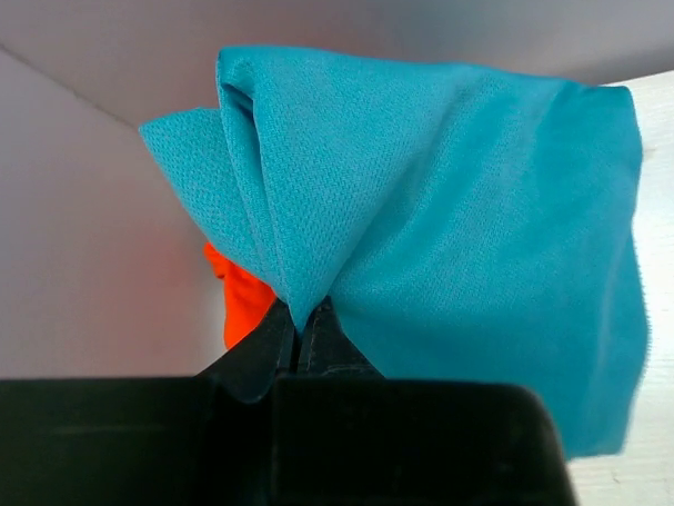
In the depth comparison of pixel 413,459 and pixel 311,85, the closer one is pixel 413,459.
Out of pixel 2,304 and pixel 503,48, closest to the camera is pixel 2,304.
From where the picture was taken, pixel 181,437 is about 34 millimetres away.
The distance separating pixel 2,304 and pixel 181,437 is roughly 213 millimetres.
